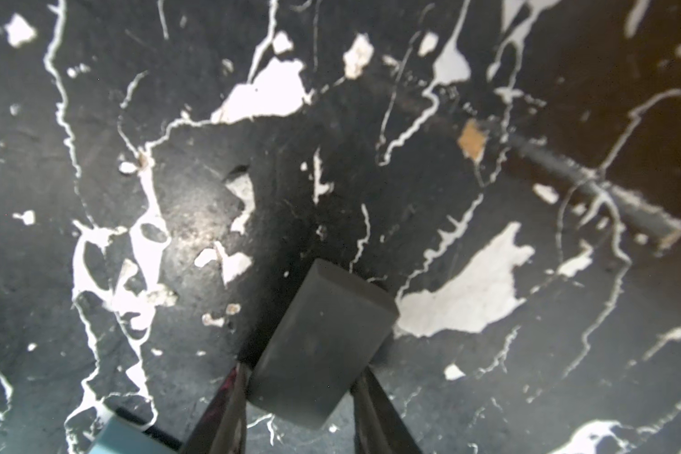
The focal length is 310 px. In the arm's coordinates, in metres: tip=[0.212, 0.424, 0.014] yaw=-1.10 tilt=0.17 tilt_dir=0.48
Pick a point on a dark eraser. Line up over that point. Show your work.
Dark eraser: pixel (340, 316)
Going straight down, the gripper lands at: (303, 381)
Error right in the image ≈ 0.009 m
Error up in the image ≈ 0.027 m
Image right, in the arm's axes = (cos(yaw), sin(yaw)) = (cos(-1.10), sin(-1.10)) = (0.454, -0.891)
Image up, in the arm's axes = (-sin(yaw), cos(yaw)) = (0.891, 0.454)
Move = error right × image right + error up × image up = 0.009 × (0.454, -0.891) + 0.027 × (0.891, 0.454) = (0.028, 0.004) m
Target = tip + move = (0.212, 0.424) + (0.028, 0.004) = (0.240, 0.428) m
Length of the move = √(0.028² + 0.004²) = 0.028 m
Already lined up (within 0.02 m)? 0.028 ≥ 0.02, so no
